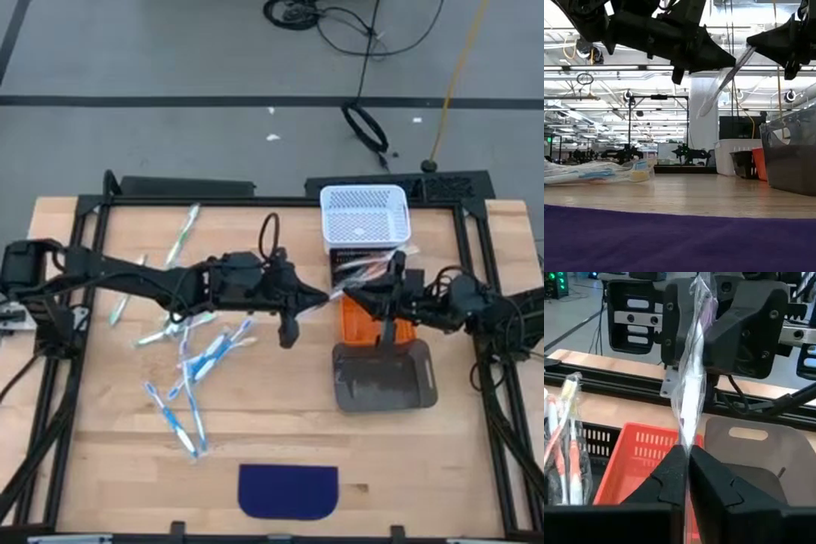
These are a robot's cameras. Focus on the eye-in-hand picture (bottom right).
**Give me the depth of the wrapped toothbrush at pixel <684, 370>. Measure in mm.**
~122 millimeters

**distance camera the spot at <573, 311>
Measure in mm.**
~3766 millimeters

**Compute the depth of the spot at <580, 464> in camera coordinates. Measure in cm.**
~29.6 centimeters

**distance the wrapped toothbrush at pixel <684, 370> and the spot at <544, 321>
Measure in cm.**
~380.8 centimeters

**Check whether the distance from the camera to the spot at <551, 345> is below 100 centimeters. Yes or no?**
no

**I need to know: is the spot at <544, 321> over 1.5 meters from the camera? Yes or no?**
yes

